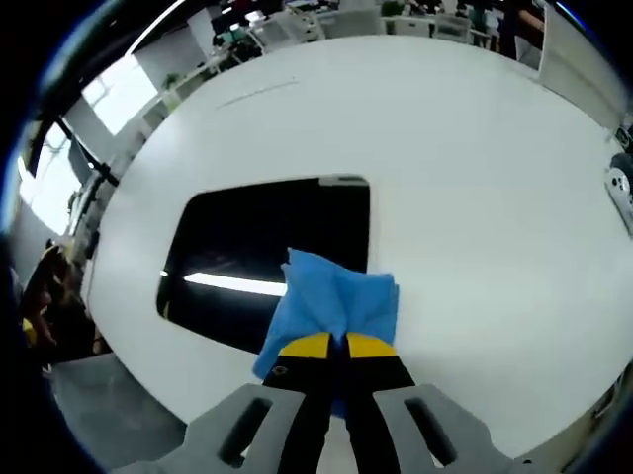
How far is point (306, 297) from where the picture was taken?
12.0 cm

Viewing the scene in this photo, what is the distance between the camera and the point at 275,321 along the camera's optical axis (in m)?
0.125

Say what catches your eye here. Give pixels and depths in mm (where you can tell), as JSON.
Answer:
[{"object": "dark rectangular mirror", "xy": [267, 257]}, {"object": "white table", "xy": [475, 148], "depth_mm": 174}, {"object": "folded blue cleaning cloth", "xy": [331, 301], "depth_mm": 116}]

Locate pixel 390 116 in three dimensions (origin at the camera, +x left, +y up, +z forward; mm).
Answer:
(-78, 159, 220)

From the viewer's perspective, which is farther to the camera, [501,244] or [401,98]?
[401,98]

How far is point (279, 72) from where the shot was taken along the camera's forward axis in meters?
0.414

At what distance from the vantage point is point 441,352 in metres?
0.111

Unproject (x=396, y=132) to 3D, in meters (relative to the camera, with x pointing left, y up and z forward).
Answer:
(-0.077, 0.124, 0.204)

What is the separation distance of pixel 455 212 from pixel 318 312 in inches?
5.27

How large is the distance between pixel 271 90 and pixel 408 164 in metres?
0.360

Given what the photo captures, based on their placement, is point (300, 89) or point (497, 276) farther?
point (300, 89)

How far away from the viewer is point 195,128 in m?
0.370

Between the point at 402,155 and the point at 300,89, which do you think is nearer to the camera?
the point at 402,155

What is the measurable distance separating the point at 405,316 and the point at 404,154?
0.501 ft

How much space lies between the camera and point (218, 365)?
0.138 m

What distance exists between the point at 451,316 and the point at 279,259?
13.6 cm

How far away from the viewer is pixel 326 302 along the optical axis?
11.6 cm

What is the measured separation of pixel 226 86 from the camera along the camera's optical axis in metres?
0.499
